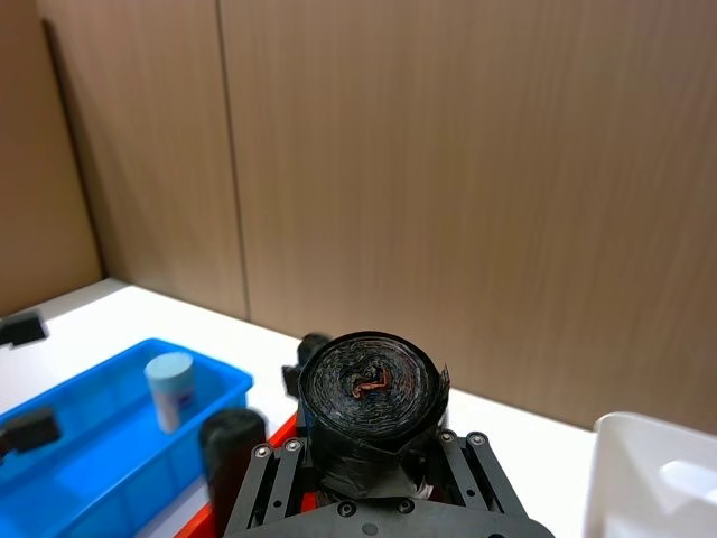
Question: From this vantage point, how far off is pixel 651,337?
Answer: 44.7 centimeters.

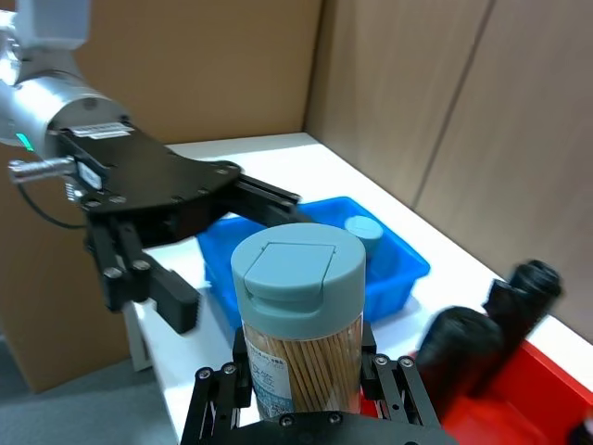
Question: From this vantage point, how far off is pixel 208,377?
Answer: 13.7 centimeters.

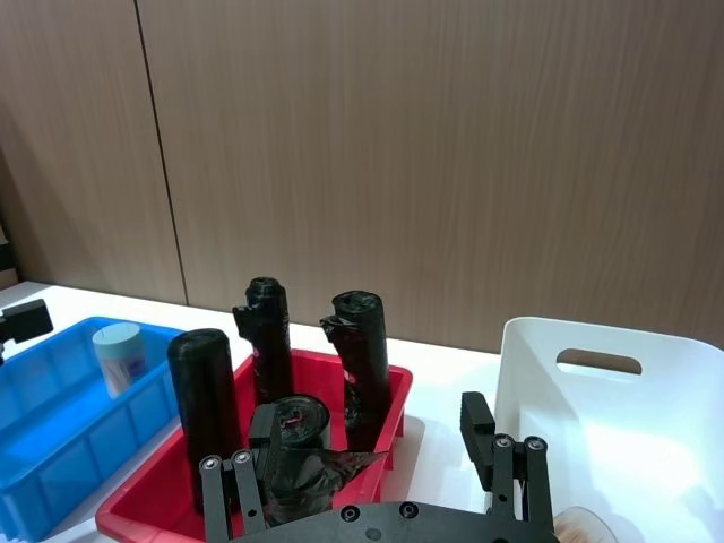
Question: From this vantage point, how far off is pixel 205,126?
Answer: 63.1 centimeters.

